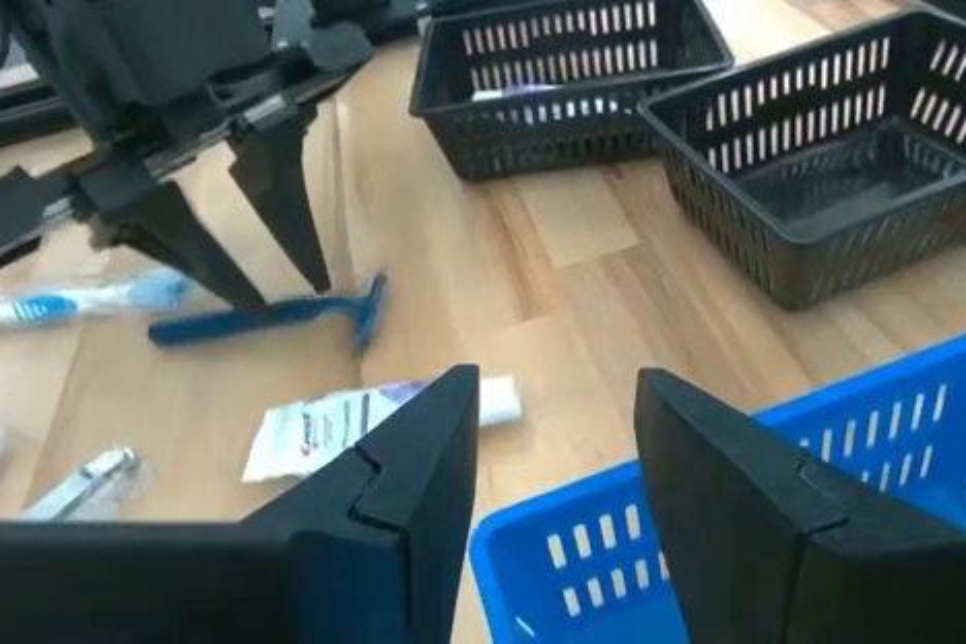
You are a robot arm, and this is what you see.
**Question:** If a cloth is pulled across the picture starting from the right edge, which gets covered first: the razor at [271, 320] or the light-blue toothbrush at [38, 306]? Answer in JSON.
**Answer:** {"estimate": "the razor"}

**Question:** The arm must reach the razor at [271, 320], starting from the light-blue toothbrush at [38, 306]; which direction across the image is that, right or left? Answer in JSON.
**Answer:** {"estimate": "right"}

